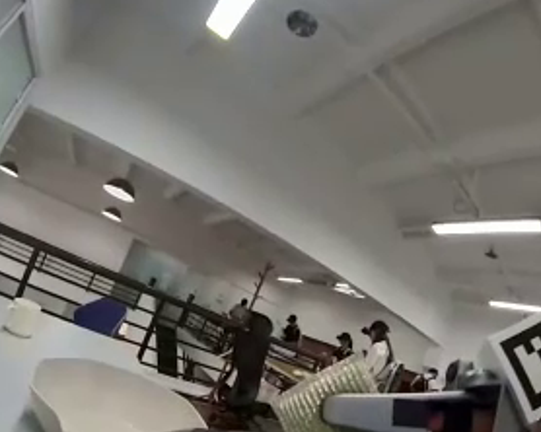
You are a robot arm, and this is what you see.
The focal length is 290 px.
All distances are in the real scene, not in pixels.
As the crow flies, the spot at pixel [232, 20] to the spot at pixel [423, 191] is 3.33 metres.
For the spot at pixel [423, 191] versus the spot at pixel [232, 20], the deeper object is the spot at pixel [423, 191].
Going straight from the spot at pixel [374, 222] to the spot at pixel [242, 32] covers 3.20 metres.
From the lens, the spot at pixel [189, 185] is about 3.00 metres away.
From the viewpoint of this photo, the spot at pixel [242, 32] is 2.75 metres away.
